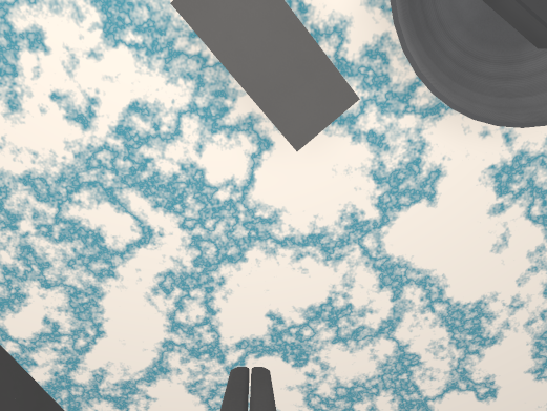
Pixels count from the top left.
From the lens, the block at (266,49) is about 9.0 inches away.
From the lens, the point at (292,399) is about 15.3 inches away.
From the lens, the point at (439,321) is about 14.5 inches away.
